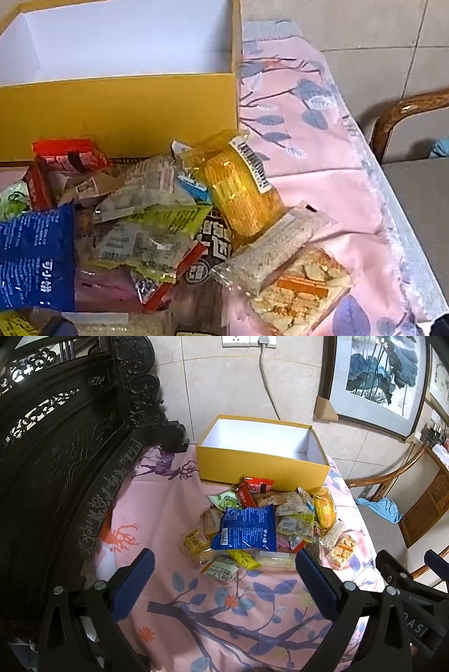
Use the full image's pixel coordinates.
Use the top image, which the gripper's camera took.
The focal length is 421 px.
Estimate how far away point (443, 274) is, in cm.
63.2
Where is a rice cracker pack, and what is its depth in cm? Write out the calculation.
Position in the image: (302, 294)
Endpoints: (278, 271), (322, 321)
Apparent size = sqrt((322 - 278)**2 + (321 - 271)**2) = 67 px
Physical size ~ 5.2 cm
Distance = focal length * physical size / apparent size = 421 * 5.2 / 67 = 32.7 cm
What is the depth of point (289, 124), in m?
0.48
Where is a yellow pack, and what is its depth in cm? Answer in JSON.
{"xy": [237, 185], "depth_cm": 34.7}
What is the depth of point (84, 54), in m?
0.55
